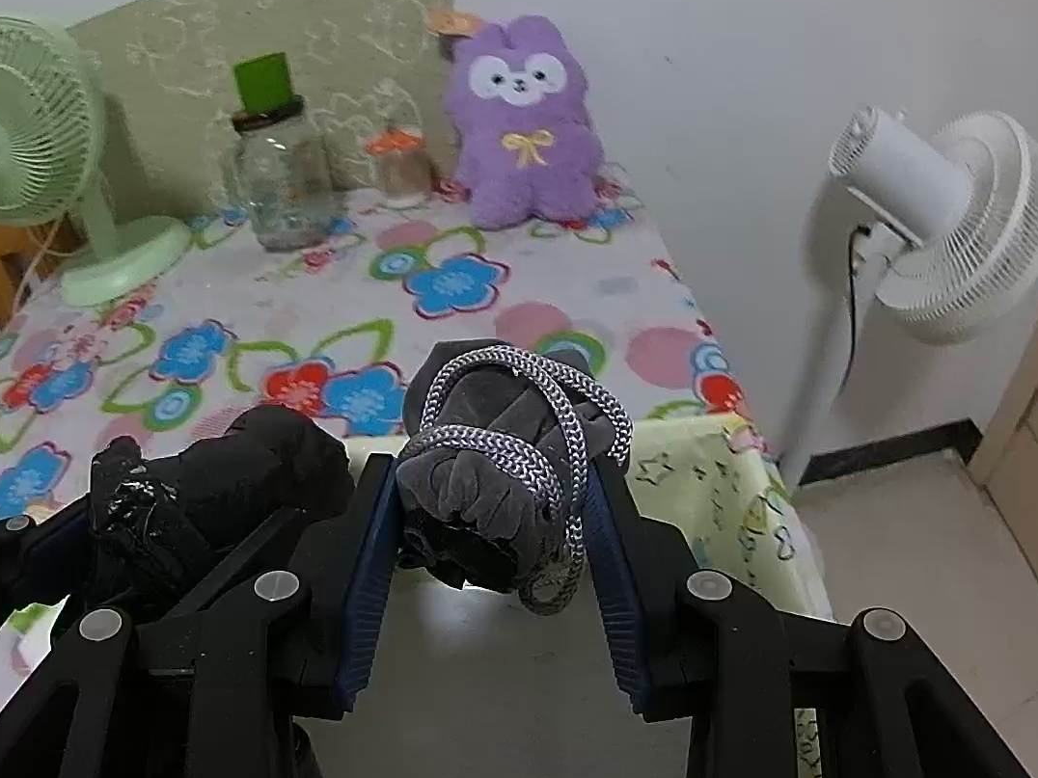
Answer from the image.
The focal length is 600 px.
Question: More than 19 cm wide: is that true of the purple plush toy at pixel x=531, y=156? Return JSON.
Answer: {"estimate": false}

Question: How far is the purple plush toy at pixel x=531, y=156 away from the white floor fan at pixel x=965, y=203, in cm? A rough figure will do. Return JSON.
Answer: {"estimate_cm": 47}

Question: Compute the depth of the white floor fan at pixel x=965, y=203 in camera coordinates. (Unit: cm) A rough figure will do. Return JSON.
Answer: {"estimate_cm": 47}

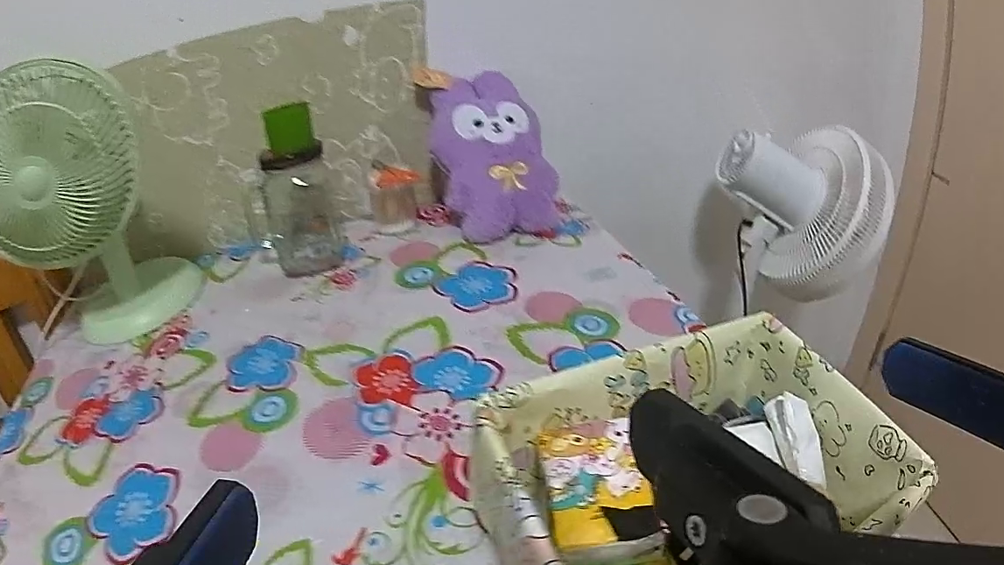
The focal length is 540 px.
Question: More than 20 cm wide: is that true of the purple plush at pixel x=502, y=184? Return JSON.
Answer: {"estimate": false}

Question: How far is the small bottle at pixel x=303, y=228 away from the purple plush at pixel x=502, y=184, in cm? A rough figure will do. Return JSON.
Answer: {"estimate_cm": 22}

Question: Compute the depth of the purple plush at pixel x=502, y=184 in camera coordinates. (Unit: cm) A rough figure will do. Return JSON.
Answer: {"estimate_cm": 59}

